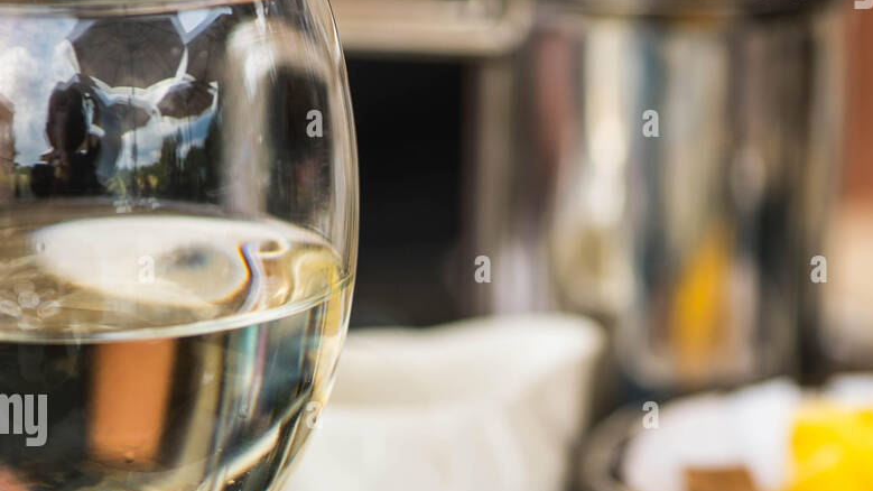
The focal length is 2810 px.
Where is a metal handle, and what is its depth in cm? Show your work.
Pixel: (424, 22)
Endpoints: (334, 16), (526, 29)
Size in the image = sqrt((526 - 334)^2 + (29 - 16)^2) = 192 px
Physical size: about 5.0 cm
Distance = focal length * physical size / size in the image = 2810 * 5.0 / 192 = 73.2 cm
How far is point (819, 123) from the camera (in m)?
0.757
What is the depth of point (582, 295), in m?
0.743
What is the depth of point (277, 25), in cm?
40.5
